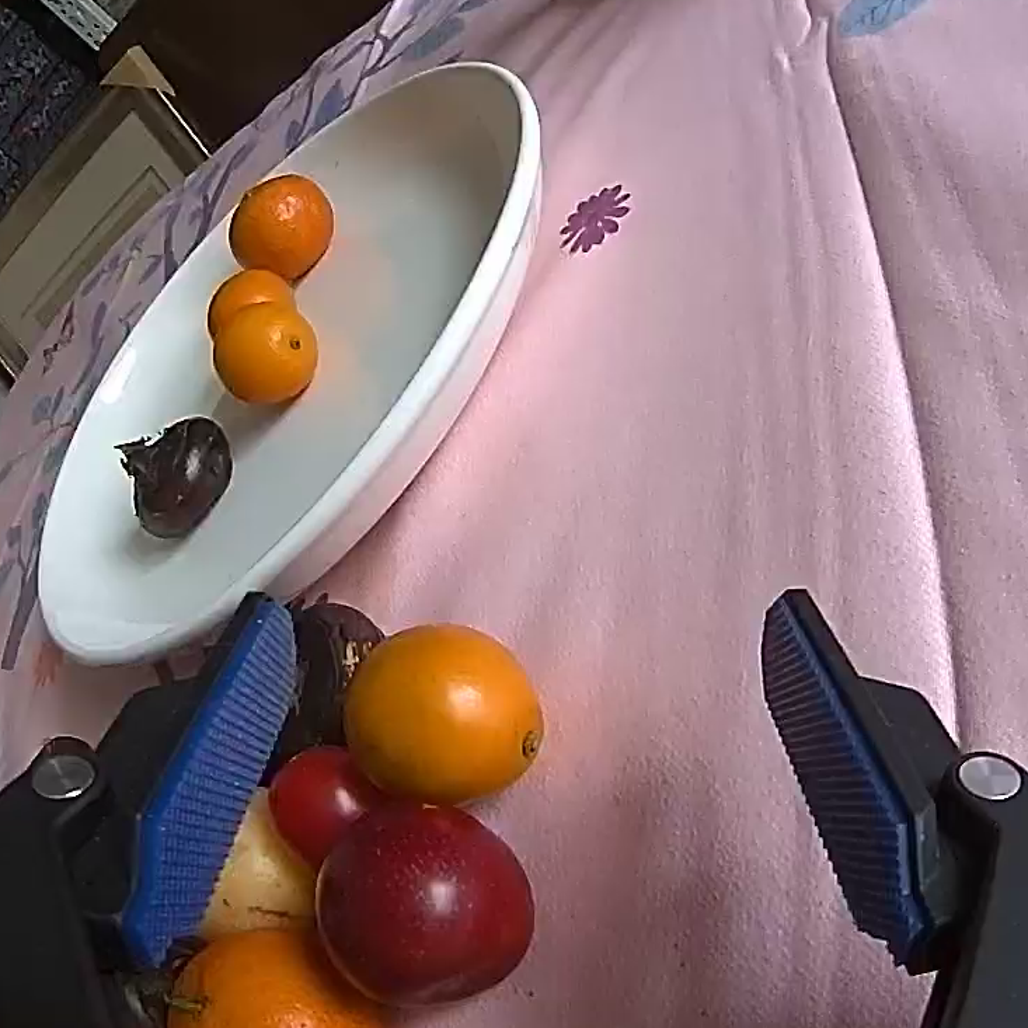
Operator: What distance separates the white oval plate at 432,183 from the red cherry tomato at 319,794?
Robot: My estimate is 9.2 inches.
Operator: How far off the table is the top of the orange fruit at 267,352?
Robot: Its top is 1.6 inches up.
